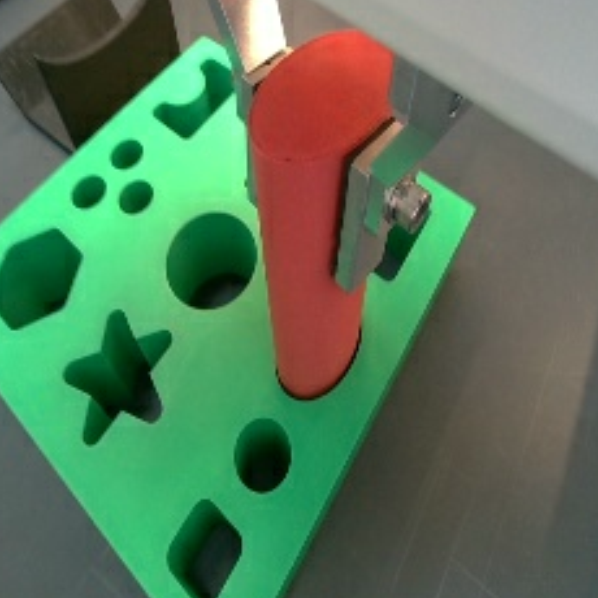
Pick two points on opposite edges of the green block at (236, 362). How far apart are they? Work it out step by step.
True span ≈ 23.0 cm
Opposite edges: (8, 219), (361, 440)
Span in pixels = √((361 − 8)² + (440 − 219)²) = 416 px
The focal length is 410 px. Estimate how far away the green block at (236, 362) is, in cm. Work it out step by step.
Depth = focal length × true span / span in pixels = 410 × 23.0 / 416 = 22.7 cm
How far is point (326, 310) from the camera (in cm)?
15.7
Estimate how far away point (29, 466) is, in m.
0.237
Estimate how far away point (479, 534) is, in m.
0.216
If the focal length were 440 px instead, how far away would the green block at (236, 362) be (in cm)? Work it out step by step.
Depth = focal length × true span / span in pixels = 440 × 23.0 / 416 = 24.3 cm
